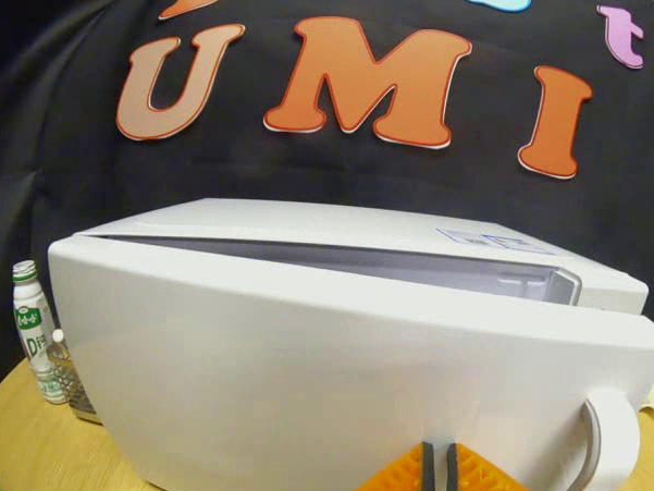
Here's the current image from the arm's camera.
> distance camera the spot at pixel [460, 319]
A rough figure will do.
About 0.12 meters.
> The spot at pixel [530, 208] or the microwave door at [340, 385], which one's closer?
The microwave door at [340, 385].
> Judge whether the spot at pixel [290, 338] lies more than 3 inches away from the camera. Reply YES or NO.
YES.
